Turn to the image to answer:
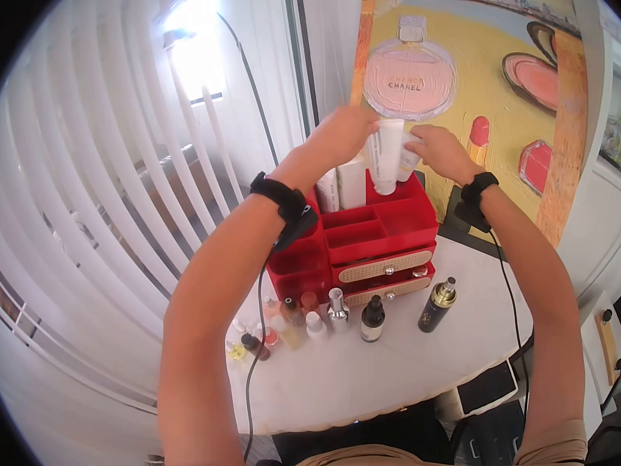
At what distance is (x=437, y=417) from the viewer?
0.49 m

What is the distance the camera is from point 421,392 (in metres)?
0.35

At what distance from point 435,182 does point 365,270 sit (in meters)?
0.56

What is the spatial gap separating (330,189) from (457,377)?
0.47 m

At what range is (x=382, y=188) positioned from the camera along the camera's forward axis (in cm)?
44.2

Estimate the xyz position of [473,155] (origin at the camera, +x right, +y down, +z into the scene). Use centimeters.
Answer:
(57.0, -28.9, 67.0)

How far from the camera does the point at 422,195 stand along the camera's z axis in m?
0.44

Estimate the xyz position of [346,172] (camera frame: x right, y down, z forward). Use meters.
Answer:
(0.066, -0.114, 0.432)

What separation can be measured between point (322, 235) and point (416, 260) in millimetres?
197

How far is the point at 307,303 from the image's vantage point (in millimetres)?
435

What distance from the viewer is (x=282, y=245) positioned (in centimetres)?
29.6

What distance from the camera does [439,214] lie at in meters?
0.81

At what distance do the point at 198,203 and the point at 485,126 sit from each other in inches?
40.16

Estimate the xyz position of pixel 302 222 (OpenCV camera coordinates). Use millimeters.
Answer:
(-10, -13, 299)

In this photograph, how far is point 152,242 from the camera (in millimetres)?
679

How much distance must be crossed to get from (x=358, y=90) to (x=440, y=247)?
73.0 cm

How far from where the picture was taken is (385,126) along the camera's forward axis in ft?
1.09
